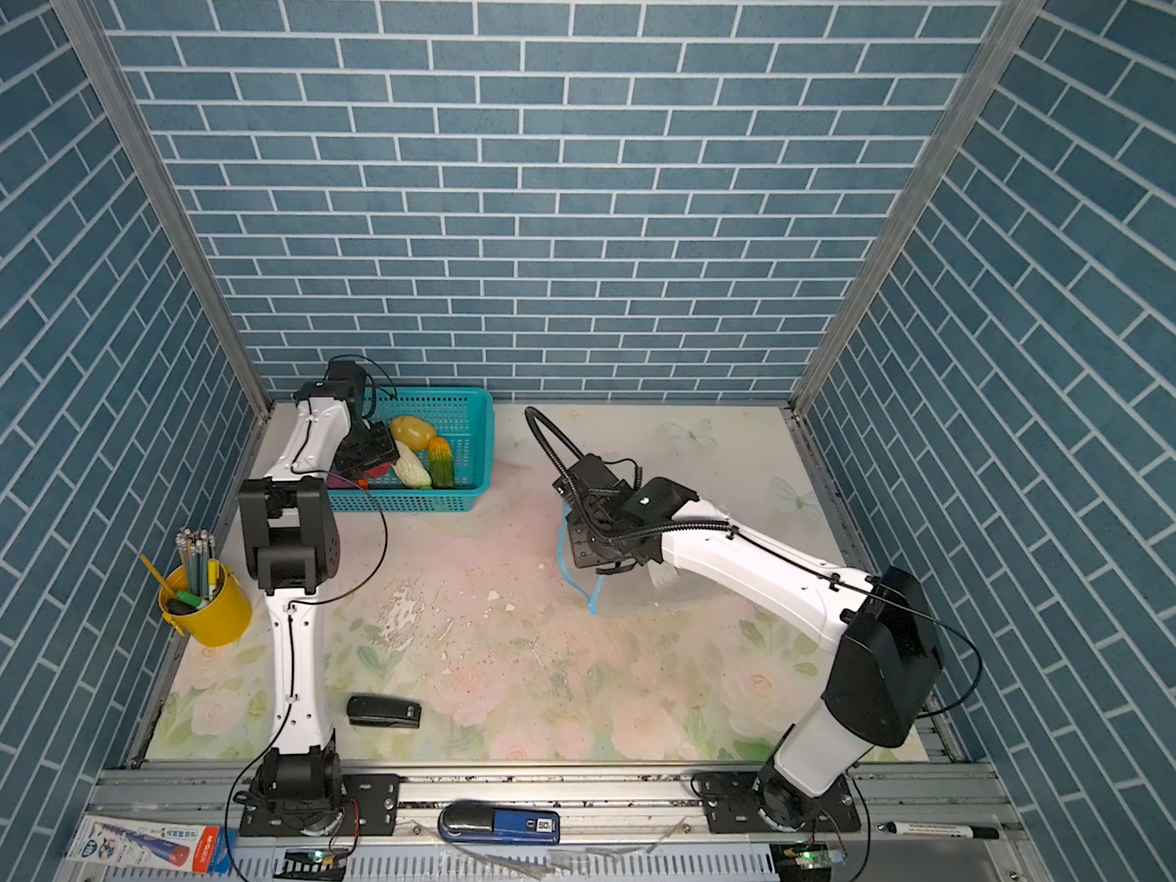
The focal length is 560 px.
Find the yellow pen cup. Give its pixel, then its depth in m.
(226, 619), 0.824 m
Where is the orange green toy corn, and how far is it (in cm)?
(441, 457), 108.3 cm
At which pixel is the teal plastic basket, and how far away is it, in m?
(465, 417), 1.144 m
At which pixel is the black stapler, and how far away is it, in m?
(364, 710), 0.799 m
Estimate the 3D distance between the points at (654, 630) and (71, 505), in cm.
84.5
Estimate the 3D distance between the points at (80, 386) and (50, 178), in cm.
25.4
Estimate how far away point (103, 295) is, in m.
0.787
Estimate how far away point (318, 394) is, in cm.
79.6
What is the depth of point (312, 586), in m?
0.647
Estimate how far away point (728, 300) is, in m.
1.070
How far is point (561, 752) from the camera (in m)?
0.798
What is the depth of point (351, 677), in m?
0.865
